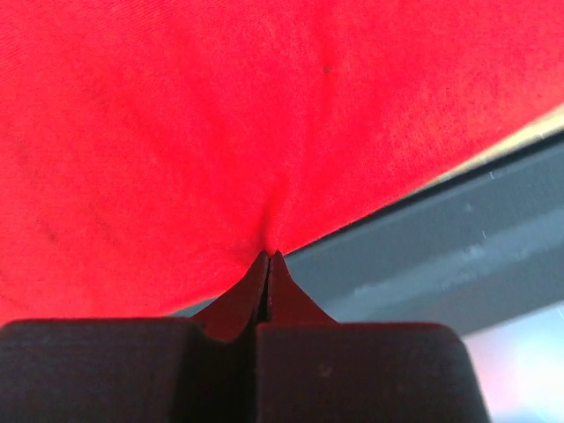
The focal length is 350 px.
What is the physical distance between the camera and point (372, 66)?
12.3 cm

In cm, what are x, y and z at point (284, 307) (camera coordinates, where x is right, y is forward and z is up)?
(0.0, 8.6, -2.3)

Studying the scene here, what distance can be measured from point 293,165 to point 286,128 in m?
0.01

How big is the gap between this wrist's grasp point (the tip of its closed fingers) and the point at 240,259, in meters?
0.02

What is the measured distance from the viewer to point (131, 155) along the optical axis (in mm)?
134

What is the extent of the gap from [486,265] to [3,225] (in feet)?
0.79

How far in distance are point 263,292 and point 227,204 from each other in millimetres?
58

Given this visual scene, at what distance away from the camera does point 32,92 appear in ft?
0.39

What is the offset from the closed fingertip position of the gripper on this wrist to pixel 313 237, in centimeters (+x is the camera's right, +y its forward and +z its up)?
(2.0, 1.3, 0.9)

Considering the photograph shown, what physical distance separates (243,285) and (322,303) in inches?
4.00

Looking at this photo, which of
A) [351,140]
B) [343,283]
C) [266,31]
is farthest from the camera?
[343,283]

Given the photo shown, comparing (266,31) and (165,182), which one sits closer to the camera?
(266,31)

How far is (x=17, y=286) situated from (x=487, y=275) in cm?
24.8

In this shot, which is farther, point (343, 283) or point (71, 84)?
point (343, 283)

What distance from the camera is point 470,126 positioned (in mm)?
137

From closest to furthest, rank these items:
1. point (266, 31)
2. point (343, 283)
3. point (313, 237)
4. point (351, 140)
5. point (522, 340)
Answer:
point (266, 31) < point (351, 140) < point (313, 237) < point (343, 283) < point (522, 340)

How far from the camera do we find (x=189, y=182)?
14.1 centimetres

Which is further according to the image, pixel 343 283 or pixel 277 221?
pixel 343 283

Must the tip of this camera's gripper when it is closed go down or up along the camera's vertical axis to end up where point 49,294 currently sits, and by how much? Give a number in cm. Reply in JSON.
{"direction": "down", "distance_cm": 1.9}

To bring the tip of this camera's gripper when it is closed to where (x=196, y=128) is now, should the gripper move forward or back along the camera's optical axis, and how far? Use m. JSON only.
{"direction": "back", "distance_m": 0.019}

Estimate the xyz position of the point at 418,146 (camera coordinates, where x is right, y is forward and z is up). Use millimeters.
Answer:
(54, 139, 28)

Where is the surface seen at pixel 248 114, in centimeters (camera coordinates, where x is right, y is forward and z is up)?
(-1.3, 12.9, 3.8)

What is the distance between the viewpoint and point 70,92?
0.396ft

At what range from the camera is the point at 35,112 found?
0.12 meters

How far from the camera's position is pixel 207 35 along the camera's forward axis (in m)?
0.12

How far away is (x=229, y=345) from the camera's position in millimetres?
43

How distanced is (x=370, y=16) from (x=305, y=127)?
4.3 cm
